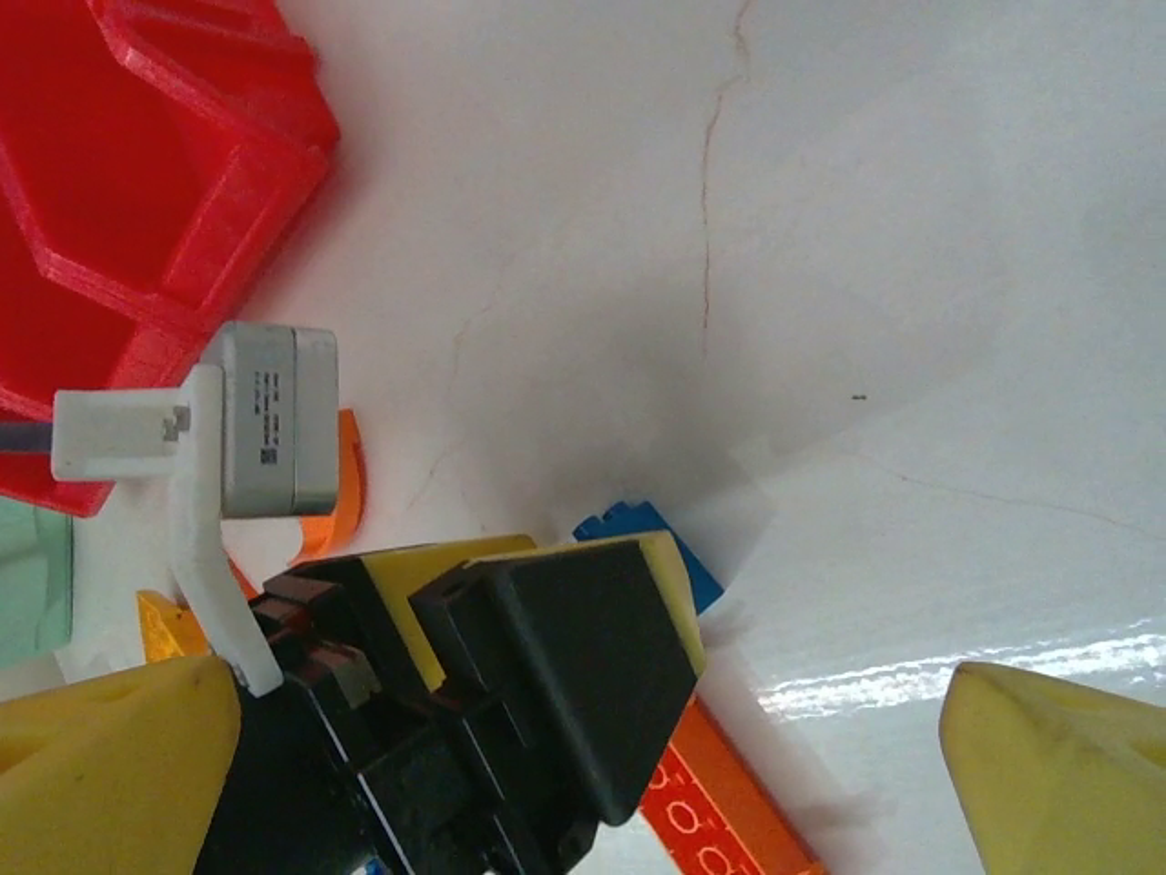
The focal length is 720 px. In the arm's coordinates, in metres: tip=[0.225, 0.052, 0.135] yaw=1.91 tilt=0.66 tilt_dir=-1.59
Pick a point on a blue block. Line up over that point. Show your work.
Blue block: at (625, 518)
Going straight down, the gripper lands at: (861, 473)
Offset right in the image ≈ -0.065 m
Offset up in the image ≈ -0.024 m
Image right, in the arm's axes = (cos(yaw), sin(yaw)) = (cos(1.91), sin(1.91)) = (-0.333, 0.943)
Image up, in the arm's axes = (-sin(yaw), cos(yaw)) = (-0.943, -0.333)
Move = offset right × image right + offset up × image up = -0.065 × (-0.333, 0.943) + (-0.024) × (-0.943, -0.333) = (0.044, -0.053) m
Goal = tip + move = (0.225, 0.052) + (0.044, -0.053) = (0.269, -0.001) m
Length of the move = √(0.044² + (-0.053)²) = 0.069 m
Lined up before moving (within 0.02 m)? 0.069 ≥ 0.02, so no
